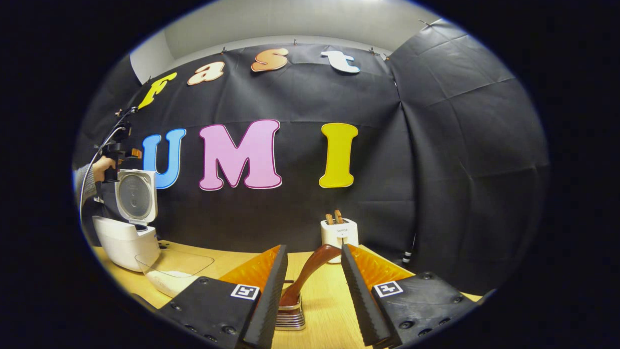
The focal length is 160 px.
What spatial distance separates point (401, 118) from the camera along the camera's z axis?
0.615m

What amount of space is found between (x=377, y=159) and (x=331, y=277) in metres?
0.532

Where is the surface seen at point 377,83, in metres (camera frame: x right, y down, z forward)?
(0.347, -0.531, 0.647)

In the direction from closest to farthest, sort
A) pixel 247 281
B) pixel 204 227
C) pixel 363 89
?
pixel 247 281
pixel 204 227
pixel 363 89

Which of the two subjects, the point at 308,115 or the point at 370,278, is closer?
the point at 370,278

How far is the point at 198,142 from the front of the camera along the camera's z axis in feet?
1.818

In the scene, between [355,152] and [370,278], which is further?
[355,152]

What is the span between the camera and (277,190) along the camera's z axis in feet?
2.010

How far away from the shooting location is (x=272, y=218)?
61.7 cm

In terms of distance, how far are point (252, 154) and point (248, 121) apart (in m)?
0.163

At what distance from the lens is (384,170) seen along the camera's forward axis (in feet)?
2.032

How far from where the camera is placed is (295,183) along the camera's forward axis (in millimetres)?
620

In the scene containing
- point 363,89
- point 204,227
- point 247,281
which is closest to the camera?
point 247,281

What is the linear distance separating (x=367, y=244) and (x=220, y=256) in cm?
66.0

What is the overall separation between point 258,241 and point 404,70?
1220 mm

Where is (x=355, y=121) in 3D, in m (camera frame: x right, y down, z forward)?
(0.192, -0.254, 0.626)

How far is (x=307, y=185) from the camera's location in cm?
62.9

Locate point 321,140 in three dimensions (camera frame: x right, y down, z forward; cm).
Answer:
(4.6, -15.2, 62.1)

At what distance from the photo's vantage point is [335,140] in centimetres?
62.6

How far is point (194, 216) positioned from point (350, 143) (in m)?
0.772

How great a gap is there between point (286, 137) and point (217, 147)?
291 mm

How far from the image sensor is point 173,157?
0.518 metres

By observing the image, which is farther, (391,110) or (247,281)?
(391,110)
